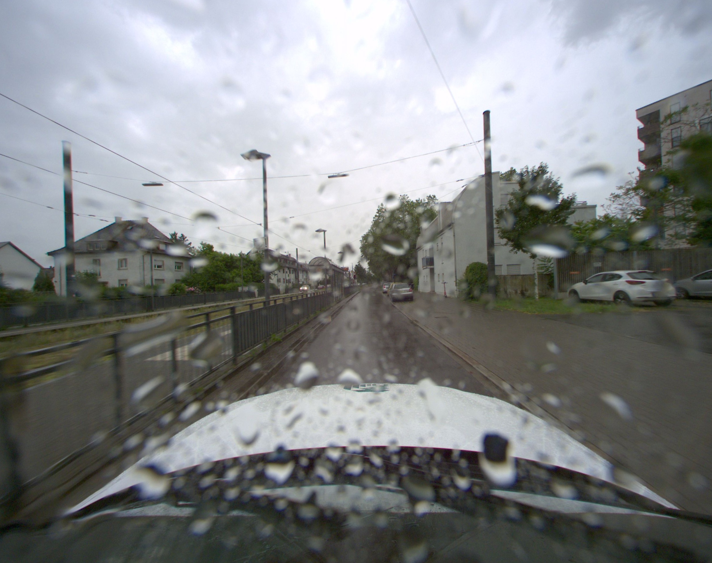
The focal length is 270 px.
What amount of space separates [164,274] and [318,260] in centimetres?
3539

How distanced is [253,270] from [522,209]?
149ft

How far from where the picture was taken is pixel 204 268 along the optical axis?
42.9 meters

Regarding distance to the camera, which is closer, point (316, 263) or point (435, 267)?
point (316, 263)

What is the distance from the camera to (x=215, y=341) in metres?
4.05

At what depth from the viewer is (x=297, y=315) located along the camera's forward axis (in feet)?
28.7

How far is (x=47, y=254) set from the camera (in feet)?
126

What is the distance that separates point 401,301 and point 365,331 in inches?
487

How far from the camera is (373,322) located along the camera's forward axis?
408 inches

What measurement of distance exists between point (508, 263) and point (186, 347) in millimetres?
21569

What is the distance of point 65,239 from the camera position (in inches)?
716

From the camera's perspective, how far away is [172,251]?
45.0 meters

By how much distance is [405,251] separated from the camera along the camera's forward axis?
4085 centimetres

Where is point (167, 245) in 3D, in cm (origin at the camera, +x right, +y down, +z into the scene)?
(-2971, -557, 4370)

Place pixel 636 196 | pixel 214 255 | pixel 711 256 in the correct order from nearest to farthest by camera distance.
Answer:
pixel 711 256 → pixel 636 196 → pixel 214 255

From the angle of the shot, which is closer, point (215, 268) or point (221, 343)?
point (221, 343)

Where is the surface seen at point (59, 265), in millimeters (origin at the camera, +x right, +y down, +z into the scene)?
(-41137, -2157, 38812)

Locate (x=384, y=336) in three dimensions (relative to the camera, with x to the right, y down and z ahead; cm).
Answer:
(83, 155, 773)

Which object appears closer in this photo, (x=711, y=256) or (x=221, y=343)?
(x=221, y=343)

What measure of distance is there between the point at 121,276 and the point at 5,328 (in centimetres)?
3400

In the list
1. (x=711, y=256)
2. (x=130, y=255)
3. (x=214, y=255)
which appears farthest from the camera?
(x=214, y=255)

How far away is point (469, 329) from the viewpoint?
817 centimetres

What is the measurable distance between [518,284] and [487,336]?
11411 mm
